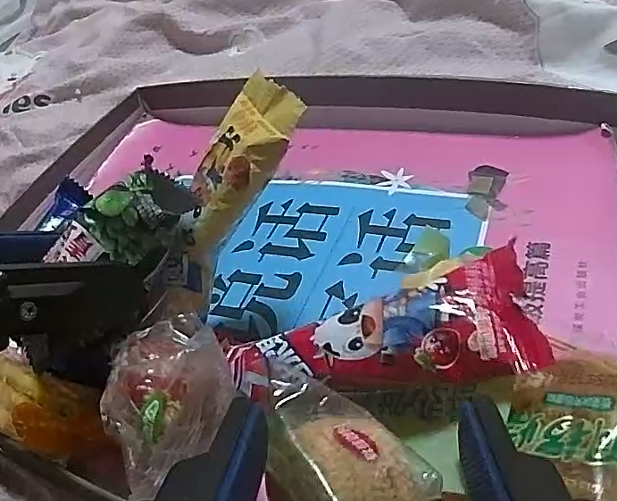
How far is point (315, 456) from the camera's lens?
0.115 meters

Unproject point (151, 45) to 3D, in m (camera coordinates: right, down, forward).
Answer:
(-0.140, -0.177, 0.442)

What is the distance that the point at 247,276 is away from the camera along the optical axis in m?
0.224

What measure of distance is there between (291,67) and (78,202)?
19.6 centimetres

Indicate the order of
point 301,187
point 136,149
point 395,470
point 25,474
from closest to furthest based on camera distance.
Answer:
point 395,470 < point 25,474 < point 301,187 < point 136,149

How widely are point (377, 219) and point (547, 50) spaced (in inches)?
6.97

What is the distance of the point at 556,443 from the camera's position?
113mm

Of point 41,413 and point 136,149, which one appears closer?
point 41,413

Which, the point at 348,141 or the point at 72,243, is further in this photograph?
the point at 348,141

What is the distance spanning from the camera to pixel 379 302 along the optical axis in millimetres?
141

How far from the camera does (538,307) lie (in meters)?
0.179

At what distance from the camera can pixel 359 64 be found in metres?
0.343

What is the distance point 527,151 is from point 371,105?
0.086 m

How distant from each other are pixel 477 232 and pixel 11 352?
0.599 feet

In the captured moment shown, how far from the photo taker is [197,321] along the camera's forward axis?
0.165 meters

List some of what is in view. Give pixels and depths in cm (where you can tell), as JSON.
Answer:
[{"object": "green-labelled wrapper", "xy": [579, 430], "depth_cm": 11.2}, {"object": "clear-wrapped rice cake", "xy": [347, 475]}]

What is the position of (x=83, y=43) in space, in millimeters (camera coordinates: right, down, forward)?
(-234, -211, 502)

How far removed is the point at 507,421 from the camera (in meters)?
0.123
